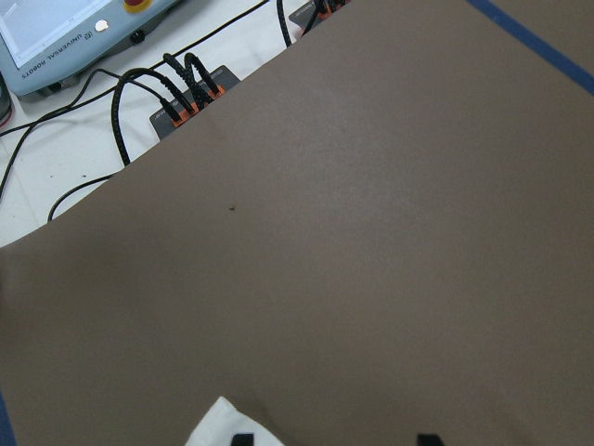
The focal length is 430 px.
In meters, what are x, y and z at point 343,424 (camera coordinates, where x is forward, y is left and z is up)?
(0.219, -0.023, -0.103)

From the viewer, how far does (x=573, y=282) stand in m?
0.220

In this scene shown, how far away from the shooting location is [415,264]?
0.789ft

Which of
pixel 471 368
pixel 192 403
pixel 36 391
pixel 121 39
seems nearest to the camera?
pixel 471 368

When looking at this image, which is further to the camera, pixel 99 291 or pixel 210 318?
pixel 99 291

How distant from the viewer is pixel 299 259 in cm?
25.6

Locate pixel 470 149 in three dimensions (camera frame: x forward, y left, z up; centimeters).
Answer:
(25.8, -10.3, 4.4)

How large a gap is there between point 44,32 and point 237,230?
413 millimetres

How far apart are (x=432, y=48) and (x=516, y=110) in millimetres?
71

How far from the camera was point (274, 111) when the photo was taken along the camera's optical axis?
299 millimetres

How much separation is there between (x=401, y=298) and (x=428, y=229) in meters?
0.043

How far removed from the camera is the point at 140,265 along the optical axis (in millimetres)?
277

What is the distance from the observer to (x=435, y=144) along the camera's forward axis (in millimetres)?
264

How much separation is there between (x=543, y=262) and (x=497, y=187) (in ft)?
0.159

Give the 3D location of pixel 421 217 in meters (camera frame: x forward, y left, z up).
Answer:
(0.249, -0.072, 0.002)

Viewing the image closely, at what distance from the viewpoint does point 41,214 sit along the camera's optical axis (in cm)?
44.2

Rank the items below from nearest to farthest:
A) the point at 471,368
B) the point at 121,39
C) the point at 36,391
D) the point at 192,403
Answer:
the point at 471,368 → the point at 192,403 → the point at 36,391 → the point at 121,39

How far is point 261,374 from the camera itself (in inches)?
9.31

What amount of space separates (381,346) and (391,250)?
5.3 centimetres

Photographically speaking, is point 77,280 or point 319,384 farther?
point 77,280

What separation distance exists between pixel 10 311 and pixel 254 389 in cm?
17.7

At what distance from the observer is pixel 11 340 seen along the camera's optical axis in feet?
0.906
